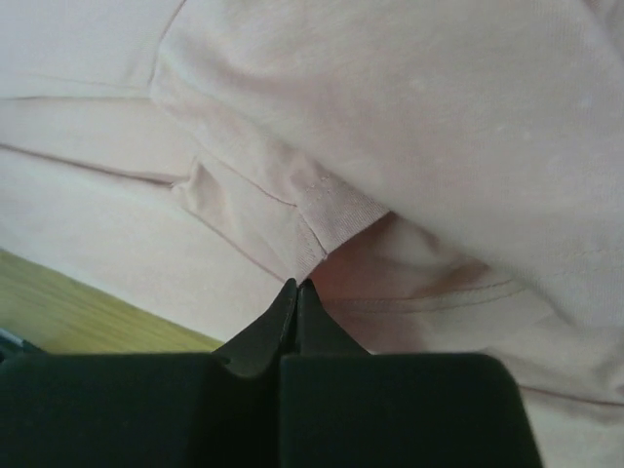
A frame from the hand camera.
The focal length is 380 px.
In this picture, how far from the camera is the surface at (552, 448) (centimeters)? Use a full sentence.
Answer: The surface at (552, 448) appears at a camera distance of 16.4 centimeters.
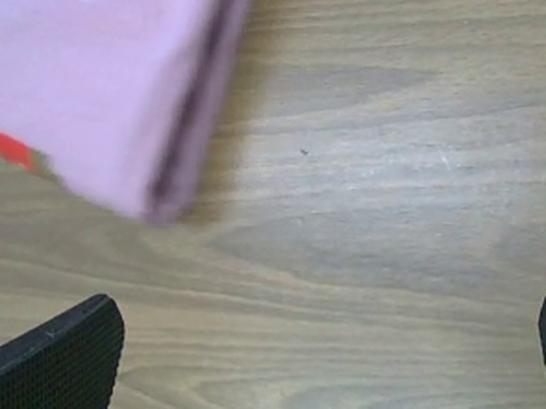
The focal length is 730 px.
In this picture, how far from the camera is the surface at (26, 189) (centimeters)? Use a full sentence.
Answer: The surface at (26, 189) appears at a camera distance of 38.4 centimeters.
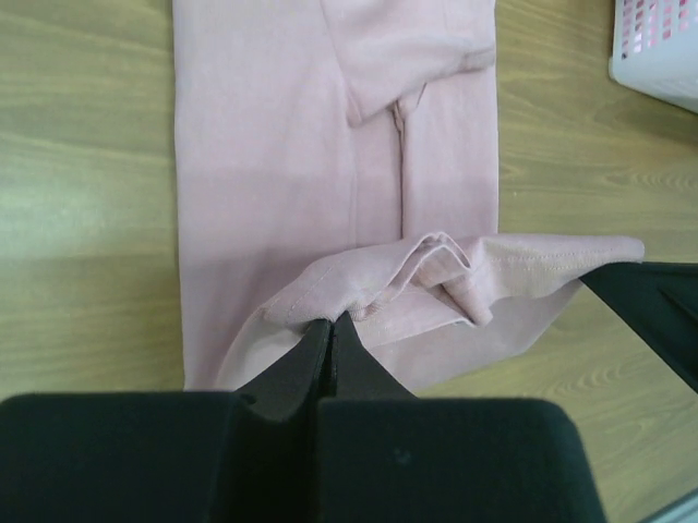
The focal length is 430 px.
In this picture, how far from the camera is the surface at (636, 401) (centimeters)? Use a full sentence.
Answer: The surface at (636, 401) appears at a camera distance of 48.6 centimeters.
